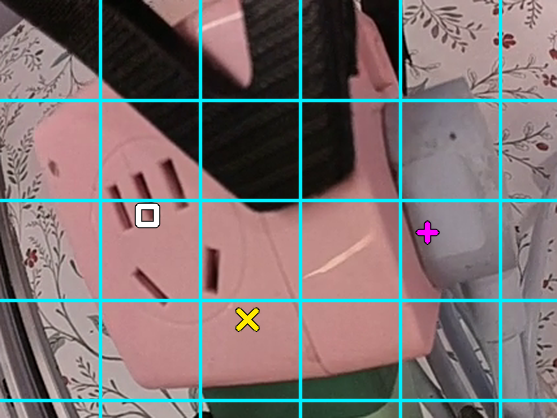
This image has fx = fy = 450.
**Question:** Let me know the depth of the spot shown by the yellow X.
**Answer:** 66mm

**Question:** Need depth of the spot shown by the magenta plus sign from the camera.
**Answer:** 64mm

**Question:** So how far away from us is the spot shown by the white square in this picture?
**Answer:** 69mm

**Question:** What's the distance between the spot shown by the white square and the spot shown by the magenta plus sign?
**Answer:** 44mm

